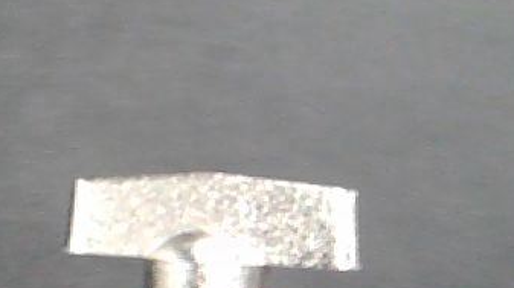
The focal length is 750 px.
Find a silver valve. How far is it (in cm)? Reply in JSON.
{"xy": [209, 232], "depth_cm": 12.1}
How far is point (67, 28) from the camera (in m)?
0.609
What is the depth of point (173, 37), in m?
0.601
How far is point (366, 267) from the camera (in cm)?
43.0
